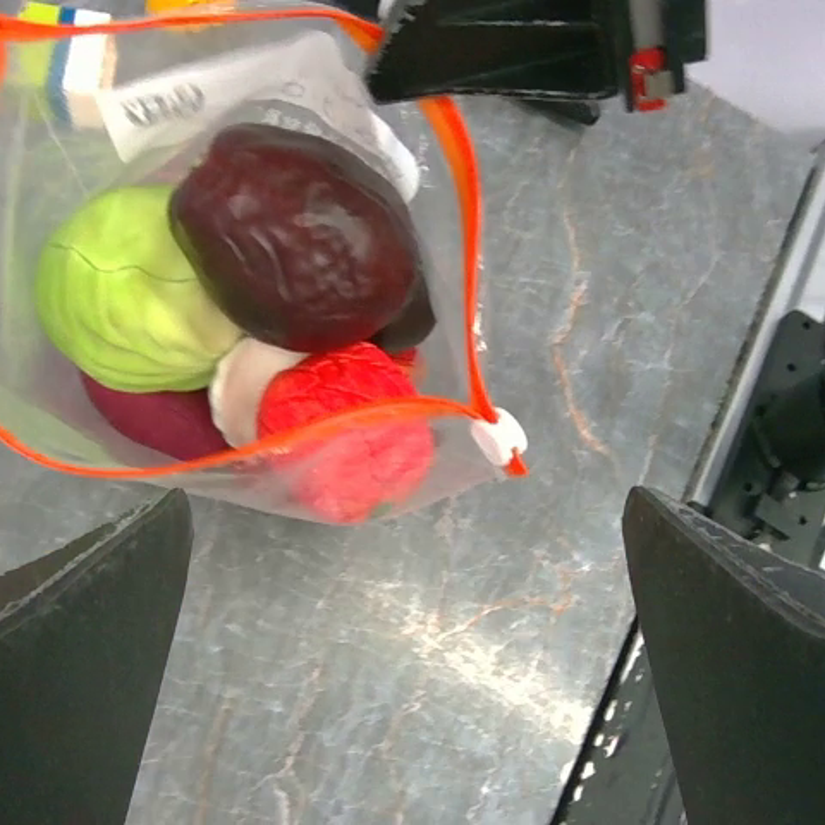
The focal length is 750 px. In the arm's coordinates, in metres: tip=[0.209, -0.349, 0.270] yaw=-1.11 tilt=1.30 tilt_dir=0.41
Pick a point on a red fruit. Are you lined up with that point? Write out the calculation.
Red fruit: at (291, 219)
Going straight down, the gripper lands at: (312, 648)
Error right in the picture: about -0.027 m
Error up in the picture: about 0.109 m
Picture right, in the arm's axes = (cos(yaw), sin(yaw)) = (cos(-1.11), sin(-1.11)) = (0.445, -0.896)
Picture up, in the arm's axes = (-sin(yaw), cos(yaw)) = (0.896, 0.445)
Move = error right * picture right + error up * picture up = -0.027 * (0.445, -0.896) + 0.109 * (0.896, 0.445) = (0.086, 0.073) m
Goal = tip + move = (0.209, -0.349) + (0.086, 0.073) = (0.295, -0.276) m
Distance to move = sqrt(0.086^2 + 0.073^2) = 0.113 m
Lined up (within 0.02 m)? 0.113 >= 0.02, so no
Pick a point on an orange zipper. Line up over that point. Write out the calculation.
Orange zipper: at (387, 408)
Going straight down, the gripper lands at: (312, 648)
Error right in the picture: about 0.008 m
Error up in the picture: about 0.054 m
Picture right, in the arm's axes = (cos(yaw), sin(yaw)) = (cos(-1.11), sin(-1.11)) = (0.445, -0.896)
Picture up, in the arm's axes = (-sin(yaw), cos(yaw)) = (0.896, 0.445)
Move = error right * picture right + error up * picture up = 0.008 * (0.445, -0.896) + 0.054 * (0.896, 0.445) = (0.052, 0.017) m
Goal = tip + move = (0.209, -0.349) + (0.052, 0.017) = (0.261, -0.332) m
Distance to move = sqrt(0.052^2 + 0.017^2) = 0.055 m
Lined up to begin with (within 0.02 m)? 0.055 >= 0.02, so no
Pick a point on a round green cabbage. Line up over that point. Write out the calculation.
Round green cabbage: at (134, 322)
Going straight down, the gripper lands at: (312, 648)
Error right in the picture: about -0.079 m
Error up in the picture: about 0.091 m
Picture right, in the arm's axes = (cos(yaw), sin(yaw)) = (cos(-1.11), sin(-1.11)) = (0.445, -0.896)
Picture up, in the arm's axes = (-sin(yaw), cos(yaw)) = (0.896, 0.445)
Move = error right * picture right + error up * picture up = -0.079 * (0.445, -0.896) + 0.091 * (0.896, 0.445) = (0.046, 0.111) m
Goal = tip + move = (0.209, -0.349) + (0.046, 0.111) = (0.255, -0.238) m
Distance to move = sqrt(0.046^2 + 0.111^2) = 0.120 m
Lined up to begin with (within 0.02 m)? 0.120 >= 0.02, so no
